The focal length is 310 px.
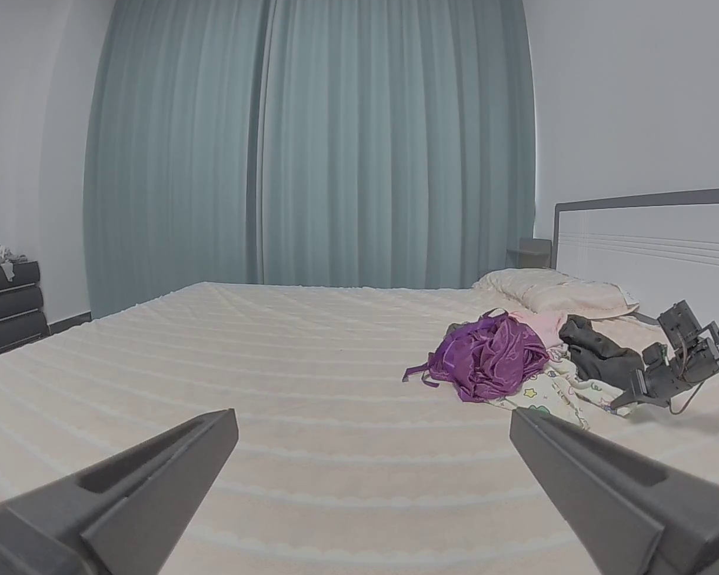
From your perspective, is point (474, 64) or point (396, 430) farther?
point (474, 64)

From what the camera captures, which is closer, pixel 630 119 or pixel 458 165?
pixel 630 119

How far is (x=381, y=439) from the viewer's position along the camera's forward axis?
436 mm

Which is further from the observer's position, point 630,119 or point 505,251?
point 505,251

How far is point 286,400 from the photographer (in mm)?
539

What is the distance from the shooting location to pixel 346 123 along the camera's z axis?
1671 mm

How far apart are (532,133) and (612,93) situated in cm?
76.5

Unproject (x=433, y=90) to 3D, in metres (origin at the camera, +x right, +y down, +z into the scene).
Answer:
(0.446, -1.189, 1.596)

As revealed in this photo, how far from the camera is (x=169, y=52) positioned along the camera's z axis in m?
1.631

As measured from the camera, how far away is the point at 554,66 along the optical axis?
1.266 metres

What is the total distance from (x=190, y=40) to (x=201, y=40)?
0.318 ft

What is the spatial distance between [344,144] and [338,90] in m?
0.351

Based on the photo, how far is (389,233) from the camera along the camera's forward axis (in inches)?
69.65

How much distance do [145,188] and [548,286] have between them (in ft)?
8.003

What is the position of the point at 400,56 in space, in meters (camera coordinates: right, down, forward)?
(0.244, -1.421, 1.567)

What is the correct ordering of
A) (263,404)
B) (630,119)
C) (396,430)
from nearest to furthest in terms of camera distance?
(396,430)
(263,404)
(630,119)

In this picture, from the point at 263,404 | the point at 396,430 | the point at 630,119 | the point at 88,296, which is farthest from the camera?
the point at 88,296

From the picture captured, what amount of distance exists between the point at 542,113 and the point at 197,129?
2.206 metres

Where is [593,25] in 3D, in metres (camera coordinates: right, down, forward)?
(1.069, -1.184, 0.861)

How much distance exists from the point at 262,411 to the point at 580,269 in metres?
1.436

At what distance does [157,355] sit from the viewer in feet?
2.252

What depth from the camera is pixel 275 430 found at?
448 millimetres

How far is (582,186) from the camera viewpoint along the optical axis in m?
1.216
